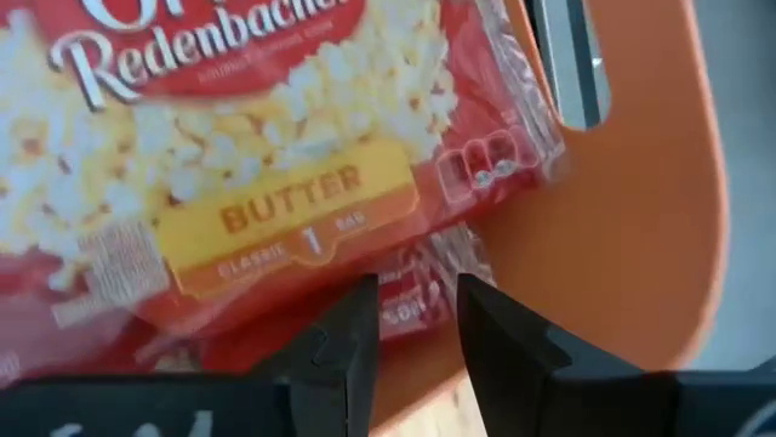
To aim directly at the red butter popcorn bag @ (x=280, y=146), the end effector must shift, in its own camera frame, up.
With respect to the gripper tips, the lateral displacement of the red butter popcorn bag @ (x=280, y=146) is 0.036 meters left.
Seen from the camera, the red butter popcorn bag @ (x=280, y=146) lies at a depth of 0.096 meters.
